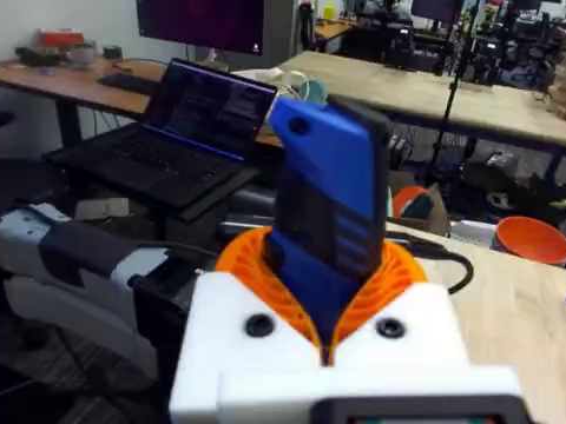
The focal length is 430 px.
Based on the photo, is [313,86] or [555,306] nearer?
[555,306]

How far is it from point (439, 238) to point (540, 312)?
226 mm

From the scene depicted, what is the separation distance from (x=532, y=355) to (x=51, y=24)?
7.117 ft

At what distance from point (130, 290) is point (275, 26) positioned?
2.538 meters

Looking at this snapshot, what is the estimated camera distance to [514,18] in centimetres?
393.7

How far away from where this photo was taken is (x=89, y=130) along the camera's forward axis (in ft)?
7.490

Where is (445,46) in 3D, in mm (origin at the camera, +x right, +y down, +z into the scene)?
(1416, -1450, 3652)

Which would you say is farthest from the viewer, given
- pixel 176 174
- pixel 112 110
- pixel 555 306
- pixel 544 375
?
pixel 112 110

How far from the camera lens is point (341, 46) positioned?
387.6 centimetres

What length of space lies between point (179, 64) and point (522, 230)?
88.9 centimetres

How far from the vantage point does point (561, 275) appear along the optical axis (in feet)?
2.525

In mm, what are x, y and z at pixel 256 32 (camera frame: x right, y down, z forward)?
(-99, -685, 1643)

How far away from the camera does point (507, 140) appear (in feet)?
5.955

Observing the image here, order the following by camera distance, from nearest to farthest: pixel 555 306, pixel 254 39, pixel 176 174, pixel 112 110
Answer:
pixel 555 306, pixel 176 174, pixel 112 110, pixel 254 39

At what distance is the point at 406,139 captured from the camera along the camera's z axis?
9.058 feet

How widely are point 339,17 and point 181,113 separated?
3.616 meters

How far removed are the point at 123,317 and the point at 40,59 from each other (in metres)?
1.792

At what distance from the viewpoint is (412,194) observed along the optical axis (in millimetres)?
1015

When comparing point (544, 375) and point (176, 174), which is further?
point (176, 174)

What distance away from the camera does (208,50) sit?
2034 millimetres

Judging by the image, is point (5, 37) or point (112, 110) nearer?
point (112, 110)

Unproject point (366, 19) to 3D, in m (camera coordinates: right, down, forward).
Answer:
(0.737, -1.708, 3.747)

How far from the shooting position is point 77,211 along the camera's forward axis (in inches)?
82.89
